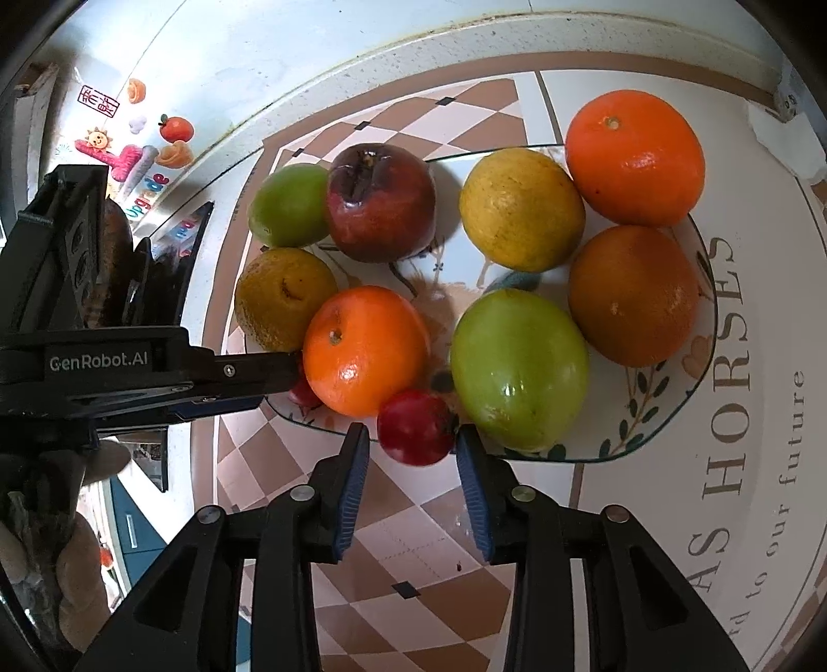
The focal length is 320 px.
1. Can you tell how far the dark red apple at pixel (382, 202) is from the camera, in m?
0.130 m.
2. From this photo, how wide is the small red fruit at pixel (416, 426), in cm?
About 2.9 cm across.
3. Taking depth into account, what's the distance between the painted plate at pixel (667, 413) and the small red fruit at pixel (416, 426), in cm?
Around 10.2 cm.
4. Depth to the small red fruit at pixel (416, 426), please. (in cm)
Somewhere near 11.3 cm.
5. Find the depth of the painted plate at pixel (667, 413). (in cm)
Somewhere near 9.5 cm.
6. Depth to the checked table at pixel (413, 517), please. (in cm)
Somewhere near 16.2 cm.
